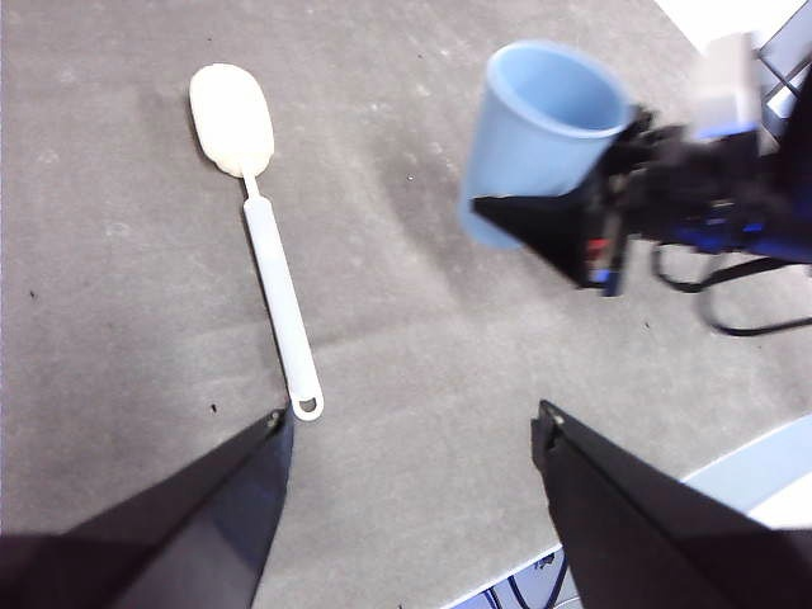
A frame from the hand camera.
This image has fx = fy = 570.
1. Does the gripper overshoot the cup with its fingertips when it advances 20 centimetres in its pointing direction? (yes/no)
no
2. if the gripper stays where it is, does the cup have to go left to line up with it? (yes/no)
yes
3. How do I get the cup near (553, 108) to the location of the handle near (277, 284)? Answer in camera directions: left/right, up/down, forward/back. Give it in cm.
18.6 left / 12.1 down / 1.3 back
